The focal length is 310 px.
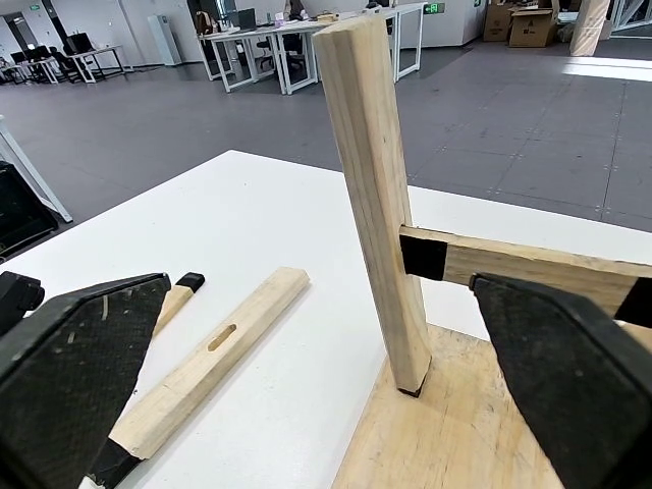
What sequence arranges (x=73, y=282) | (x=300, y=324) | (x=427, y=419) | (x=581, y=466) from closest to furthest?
(x=581, y=466) → (x=427, y=419) → (x=300, y=324) → (x=73, y=282)

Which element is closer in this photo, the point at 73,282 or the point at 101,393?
the point at 101,393

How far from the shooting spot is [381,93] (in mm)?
134

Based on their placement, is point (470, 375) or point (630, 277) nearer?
point (630, 277)

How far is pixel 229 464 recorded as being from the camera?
0.23 metres

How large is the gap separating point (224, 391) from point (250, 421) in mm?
38

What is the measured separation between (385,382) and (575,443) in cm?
18.0

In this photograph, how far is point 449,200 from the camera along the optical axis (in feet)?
1.41

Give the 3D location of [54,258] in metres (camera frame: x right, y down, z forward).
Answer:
(-0.410, -0.009, 0.474)

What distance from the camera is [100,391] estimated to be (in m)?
0.07

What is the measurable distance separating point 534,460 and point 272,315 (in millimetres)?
223

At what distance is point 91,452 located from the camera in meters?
0.06

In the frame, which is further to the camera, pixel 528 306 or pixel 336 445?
pixel 336 445

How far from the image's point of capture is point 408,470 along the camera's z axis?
0.608 ft

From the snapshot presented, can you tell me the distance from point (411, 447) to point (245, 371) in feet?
0.50

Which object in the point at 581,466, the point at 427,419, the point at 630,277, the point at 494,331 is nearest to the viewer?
the point at 581,466

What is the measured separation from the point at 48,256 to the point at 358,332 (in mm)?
505

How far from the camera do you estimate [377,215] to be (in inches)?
6.10

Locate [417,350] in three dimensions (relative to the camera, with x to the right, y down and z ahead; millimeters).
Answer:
(64, 59, 208)

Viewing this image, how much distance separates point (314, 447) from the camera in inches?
8.90

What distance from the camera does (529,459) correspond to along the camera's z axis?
0.602 feet

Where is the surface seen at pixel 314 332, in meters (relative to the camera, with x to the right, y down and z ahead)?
(-0.008, 0.067, 0.299)

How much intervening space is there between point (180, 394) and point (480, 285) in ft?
0.80
